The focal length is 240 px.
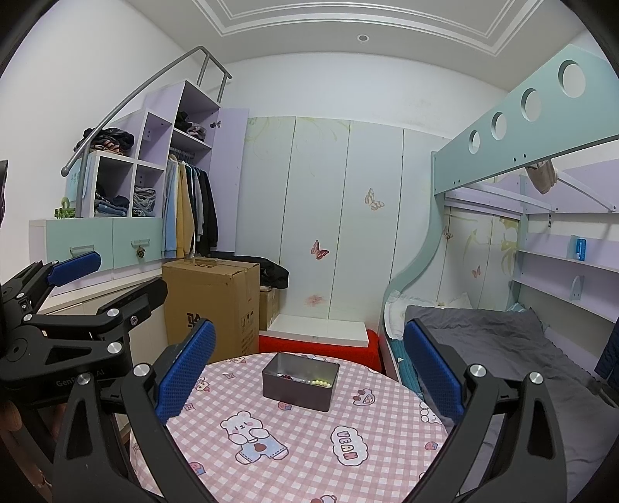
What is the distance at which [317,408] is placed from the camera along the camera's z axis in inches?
15.79

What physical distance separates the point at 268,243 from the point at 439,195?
1.25 meters

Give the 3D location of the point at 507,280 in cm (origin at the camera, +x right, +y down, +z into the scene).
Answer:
(160.1, 23.1, 142.8)

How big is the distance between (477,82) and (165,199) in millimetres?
2614

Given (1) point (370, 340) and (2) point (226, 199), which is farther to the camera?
(2) point (226, 199)

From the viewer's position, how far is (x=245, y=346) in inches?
44.28

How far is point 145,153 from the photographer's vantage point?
1.13 meters

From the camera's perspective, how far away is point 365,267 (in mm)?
1614

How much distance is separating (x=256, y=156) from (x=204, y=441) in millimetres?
1705

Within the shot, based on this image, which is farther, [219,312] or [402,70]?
[402,70]

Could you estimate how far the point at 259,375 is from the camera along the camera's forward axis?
1.657ft

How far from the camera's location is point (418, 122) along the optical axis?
57.47 inches

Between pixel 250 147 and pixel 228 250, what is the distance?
78.2 cm

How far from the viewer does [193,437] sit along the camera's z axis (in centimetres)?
27.6

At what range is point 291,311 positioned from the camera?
1717 mm

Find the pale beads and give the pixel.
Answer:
(321, 383)

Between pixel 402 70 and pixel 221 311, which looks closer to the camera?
pixel 221 311

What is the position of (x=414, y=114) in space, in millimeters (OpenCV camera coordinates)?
(788, -1032, 1457)
